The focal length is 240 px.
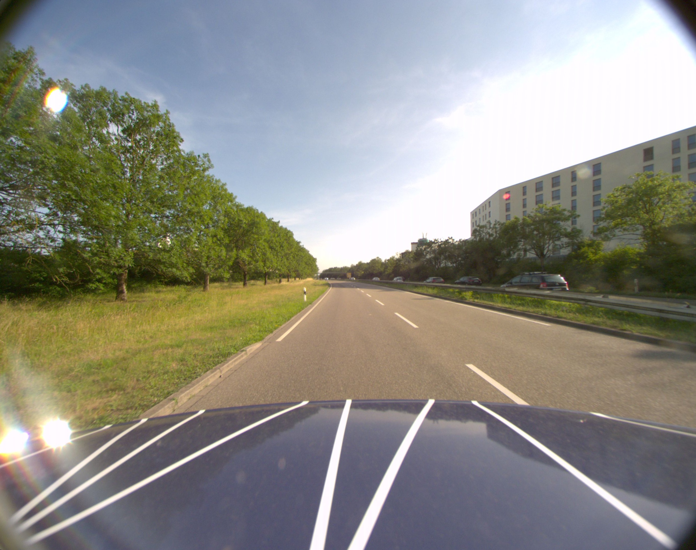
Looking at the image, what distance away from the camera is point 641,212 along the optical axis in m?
19.7

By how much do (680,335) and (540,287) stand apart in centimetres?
1031

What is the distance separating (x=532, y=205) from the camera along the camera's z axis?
5558 centimetres

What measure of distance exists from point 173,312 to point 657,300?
26027 millimetres

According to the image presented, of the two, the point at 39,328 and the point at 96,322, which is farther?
the point at 96,322

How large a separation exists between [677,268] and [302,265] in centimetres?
4997

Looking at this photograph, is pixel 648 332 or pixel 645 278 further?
pixel 645 278

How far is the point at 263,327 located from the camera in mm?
8205

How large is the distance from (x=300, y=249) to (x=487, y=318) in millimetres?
52503

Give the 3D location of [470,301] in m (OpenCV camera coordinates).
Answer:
(6.50, 1.28, 13.16)

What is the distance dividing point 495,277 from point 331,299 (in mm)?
28550

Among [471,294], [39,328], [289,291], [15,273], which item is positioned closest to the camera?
[39,328]

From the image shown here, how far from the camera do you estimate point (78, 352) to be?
6033mm

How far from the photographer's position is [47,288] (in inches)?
665

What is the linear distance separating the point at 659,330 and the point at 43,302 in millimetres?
29716

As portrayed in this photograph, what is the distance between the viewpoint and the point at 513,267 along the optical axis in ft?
114

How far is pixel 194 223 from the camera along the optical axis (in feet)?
50.9

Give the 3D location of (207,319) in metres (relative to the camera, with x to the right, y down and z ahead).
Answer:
(-6.08, 1.78, 10.48)

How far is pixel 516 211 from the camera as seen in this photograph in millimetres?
58630

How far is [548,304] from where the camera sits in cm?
1044

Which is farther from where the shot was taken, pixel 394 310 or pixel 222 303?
pixel 222 303

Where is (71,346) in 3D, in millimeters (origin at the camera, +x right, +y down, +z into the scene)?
(-7389, 1837, 6508)

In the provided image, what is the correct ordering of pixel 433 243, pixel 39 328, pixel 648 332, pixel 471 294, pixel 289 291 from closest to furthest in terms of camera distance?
pixel 648 332, pixel 39 328, pixel 471 294, pixel 289 291, pixel 433 243
